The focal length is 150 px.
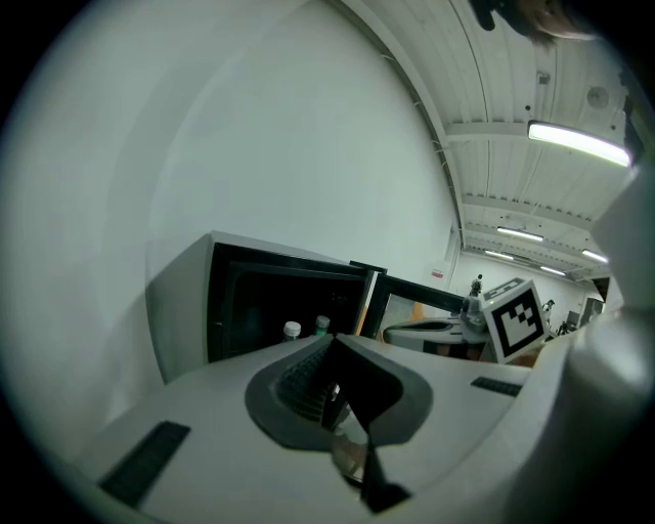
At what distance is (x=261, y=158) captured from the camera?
44.6 cm

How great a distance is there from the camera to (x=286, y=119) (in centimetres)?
45.0

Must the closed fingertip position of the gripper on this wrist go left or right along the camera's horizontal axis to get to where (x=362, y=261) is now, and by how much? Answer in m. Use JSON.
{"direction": "right", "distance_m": 0.190}

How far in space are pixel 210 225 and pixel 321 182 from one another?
0.467 meters

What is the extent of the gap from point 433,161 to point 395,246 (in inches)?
54.22

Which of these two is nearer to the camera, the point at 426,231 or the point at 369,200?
the point at 369,200

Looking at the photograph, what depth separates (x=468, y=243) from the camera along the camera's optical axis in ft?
13.837

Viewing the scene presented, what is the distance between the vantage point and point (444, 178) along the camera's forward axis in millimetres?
1978

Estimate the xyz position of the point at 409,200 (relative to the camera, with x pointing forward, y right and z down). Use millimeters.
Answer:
(1229, 693, -536)

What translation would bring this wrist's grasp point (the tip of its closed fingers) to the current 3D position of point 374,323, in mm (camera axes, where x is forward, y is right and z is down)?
(274, 105, 114)

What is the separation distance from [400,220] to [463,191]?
8.837 ft

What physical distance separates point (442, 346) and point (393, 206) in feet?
3.614

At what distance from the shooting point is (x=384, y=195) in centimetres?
95.7

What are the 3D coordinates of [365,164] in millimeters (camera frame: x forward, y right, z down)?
(778, 195, -544)

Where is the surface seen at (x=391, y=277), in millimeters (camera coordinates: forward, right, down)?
(366, 149, 43)

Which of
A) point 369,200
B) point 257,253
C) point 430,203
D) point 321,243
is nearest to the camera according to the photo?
point 257,253

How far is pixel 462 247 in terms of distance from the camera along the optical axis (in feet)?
14.953

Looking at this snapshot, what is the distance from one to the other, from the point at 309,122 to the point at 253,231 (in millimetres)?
507

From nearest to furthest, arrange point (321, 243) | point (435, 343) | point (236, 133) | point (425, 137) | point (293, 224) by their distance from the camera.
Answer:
1. point (435, 343)
2. point (236, 133)
3. point (293, 224)
4. point (321, 243)
5. point (425, 137)

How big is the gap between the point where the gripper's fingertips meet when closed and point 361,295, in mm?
310

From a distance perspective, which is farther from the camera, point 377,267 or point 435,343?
point 377,267

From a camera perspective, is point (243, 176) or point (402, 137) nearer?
point (243, 176)

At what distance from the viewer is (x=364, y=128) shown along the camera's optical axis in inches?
27.91

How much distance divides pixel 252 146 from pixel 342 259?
0.644m

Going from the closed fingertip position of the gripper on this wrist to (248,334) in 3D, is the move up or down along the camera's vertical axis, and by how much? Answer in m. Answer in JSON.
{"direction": "down", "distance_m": 0.220}

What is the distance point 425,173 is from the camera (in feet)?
4.537

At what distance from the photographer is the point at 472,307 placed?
6.10 inches
